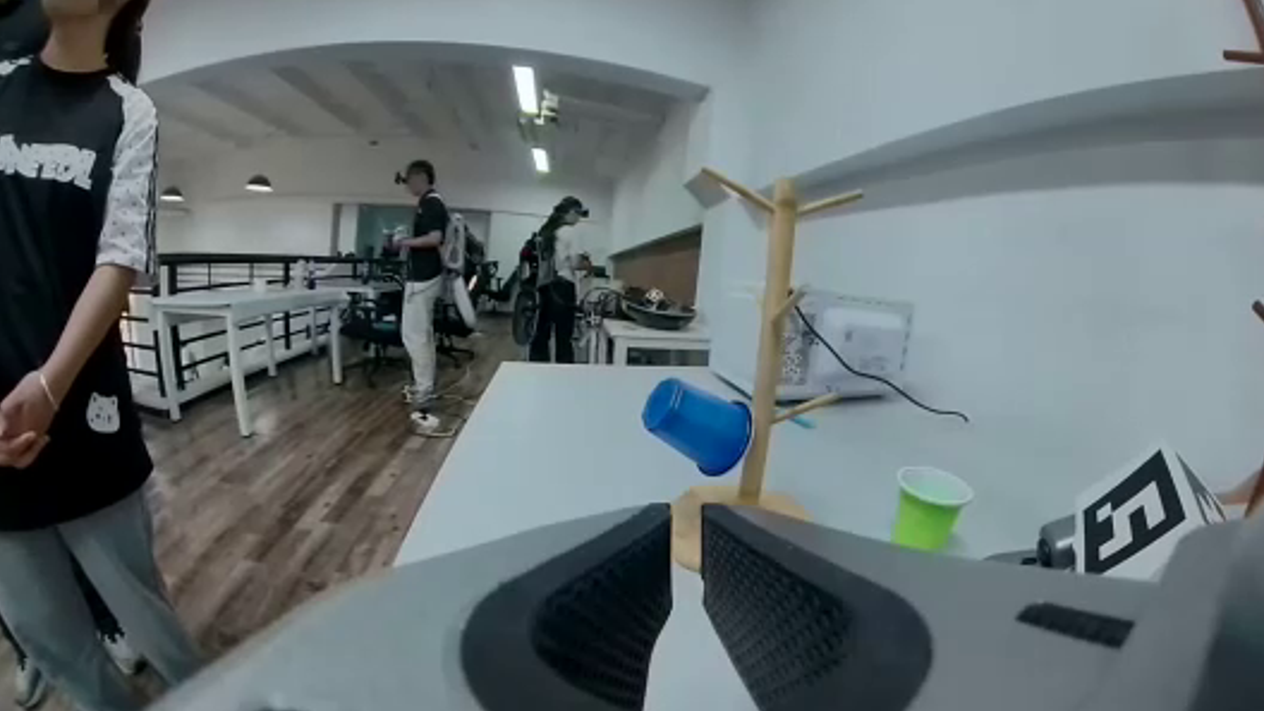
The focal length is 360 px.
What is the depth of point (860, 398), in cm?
85.2
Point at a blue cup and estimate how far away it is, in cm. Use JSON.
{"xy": [707, 429], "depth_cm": 28.0}
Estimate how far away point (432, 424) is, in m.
1.902
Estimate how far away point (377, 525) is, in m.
1.029
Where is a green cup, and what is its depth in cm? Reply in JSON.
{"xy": [932, 501], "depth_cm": 26.5}
